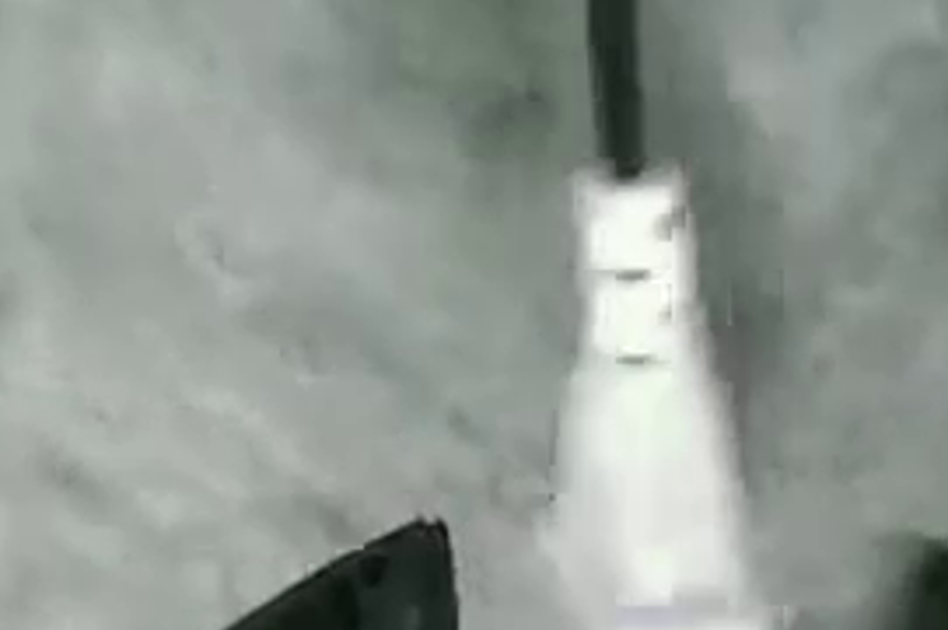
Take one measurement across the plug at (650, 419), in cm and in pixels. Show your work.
Actual size ≈ 1.7 cm
Edge pixels: (559, 436), (725, 406)
Size in the image = √((725 − 559)² + (436 − 406)²) = 169 px
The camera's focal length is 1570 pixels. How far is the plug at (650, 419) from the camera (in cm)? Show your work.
Depth = focal length × actual size / size in the image = 1570 × 1.7 / 169 = 15.8 cm
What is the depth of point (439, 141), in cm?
14.1
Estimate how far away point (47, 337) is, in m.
0.150
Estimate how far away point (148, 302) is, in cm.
14.8
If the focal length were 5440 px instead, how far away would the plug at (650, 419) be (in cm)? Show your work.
Depth = focal length × actual size / size in the image = 5440 × 1.7 / 169 = 54.7 cm
